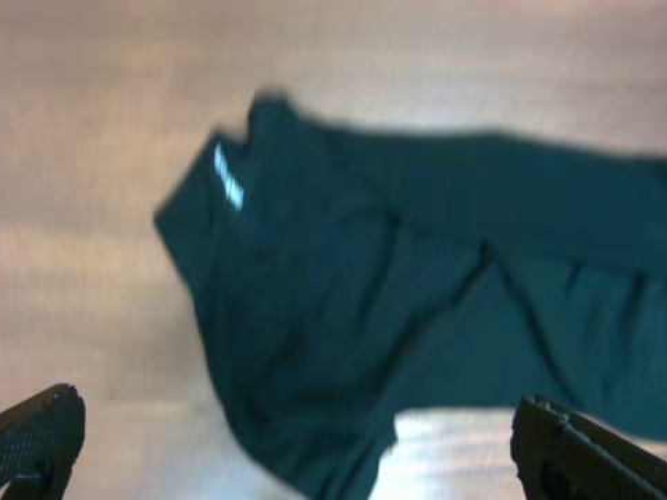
Prompt: Guess how far the point at (514,332) is from the lens.
Response: ~46.9cm

Prompt: Can you tell how far the point at (367,295) is from the camera?
Response: ~46.4cm

Prompt: What's the as-the-crow-flies distance from the point at (330,277) to the point at (474,179)?
Response: ~17.9cm

Prompt: Is the point at (614,353) less than 20cm from the camera? (yes/no)
Response: No

Prompt: Compute the depth of the point at (293,272) in camera coordinates.
Response: ~46.1cm

Prompt: I'd like the distance from the camera to the point at (31,234).
Response: ~45.0cm

